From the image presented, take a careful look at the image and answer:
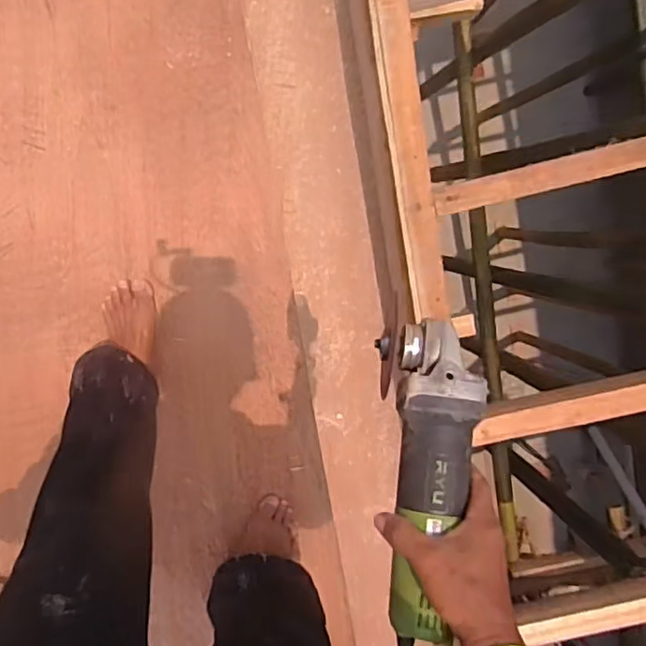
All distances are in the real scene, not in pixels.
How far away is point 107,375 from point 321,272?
54.7 cm

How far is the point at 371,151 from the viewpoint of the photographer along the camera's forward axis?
4.018 feet

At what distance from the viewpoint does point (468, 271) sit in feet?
8.714

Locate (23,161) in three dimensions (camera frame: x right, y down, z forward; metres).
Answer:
(-0.489, -0.263, 0.975)

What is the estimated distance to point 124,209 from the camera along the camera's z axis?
3.312 ft

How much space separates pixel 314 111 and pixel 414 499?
34.30 inches

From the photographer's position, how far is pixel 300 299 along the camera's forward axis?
1.243m

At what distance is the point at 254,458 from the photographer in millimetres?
1091

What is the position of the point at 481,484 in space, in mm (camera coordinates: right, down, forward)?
(133, 137, 546)

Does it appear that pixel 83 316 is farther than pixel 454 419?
Yes

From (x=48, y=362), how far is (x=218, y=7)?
64.3 cm

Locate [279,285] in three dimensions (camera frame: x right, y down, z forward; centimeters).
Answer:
(-7.7, -6.4, 104.1)

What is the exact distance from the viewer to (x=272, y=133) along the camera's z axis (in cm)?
119.3

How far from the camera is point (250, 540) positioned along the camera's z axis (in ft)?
3.609

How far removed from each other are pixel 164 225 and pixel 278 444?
0.425 m

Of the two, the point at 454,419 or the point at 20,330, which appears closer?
the point at 454,419

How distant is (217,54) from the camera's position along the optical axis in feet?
3.194

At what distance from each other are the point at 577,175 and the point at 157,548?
38.14 inches

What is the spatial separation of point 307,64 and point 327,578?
96.2cm

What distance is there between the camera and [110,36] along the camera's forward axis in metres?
0.964
